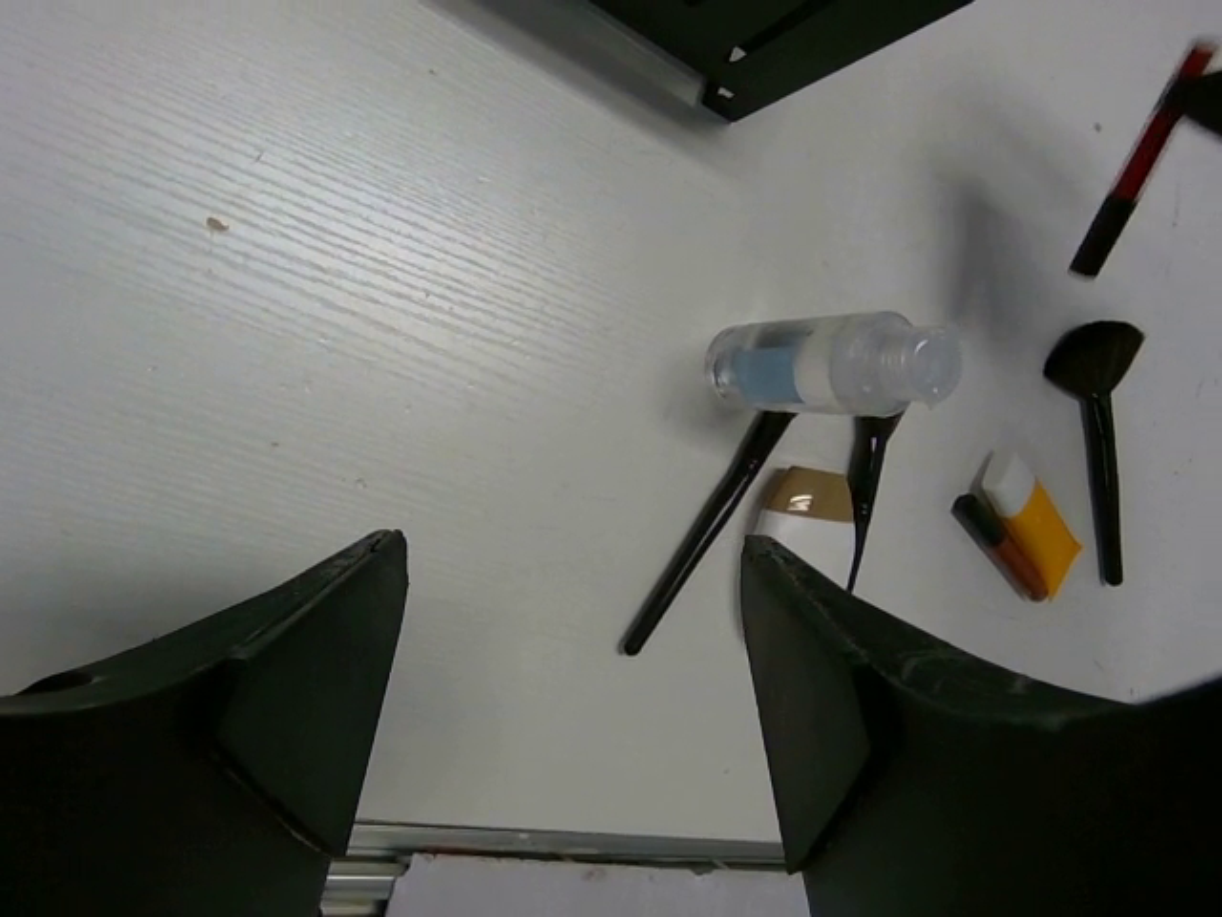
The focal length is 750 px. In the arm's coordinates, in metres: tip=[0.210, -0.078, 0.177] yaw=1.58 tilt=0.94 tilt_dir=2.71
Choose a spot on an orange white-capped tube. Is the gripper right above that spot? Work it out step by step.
Orange white-capped tube: at (1028, 514)
Going straight down, the gripper lands at: (376, 485)
Offset right in the image ≈ 0.385 m
Offset up in the image ≈ -0.035 m
Image right, in the arm's axes = (cos(yaw), sin(yaw)) = (cos(1.58), sin(1.58)) = (-0.009, 1.000)
Image up, in the arm's axes = (-sin(yaw), cos(yaw)) = (-1.000, -0.009)
Move = offset right · image right + offset up · image up = 0.385 · (-0.009, 1.000) + (-0.035) · (-1.000, -0.009) = (0.032, 0.385) m
Goal = tip + move = (0.210, -0.078) + (0.032, 0.385) = (0.242, 0.307) m
Distance to move = √(0.032² + 0.385²) = 0.386 m
Lined up (within 0.02 m)? 0.386 ≥ 0.02, so no
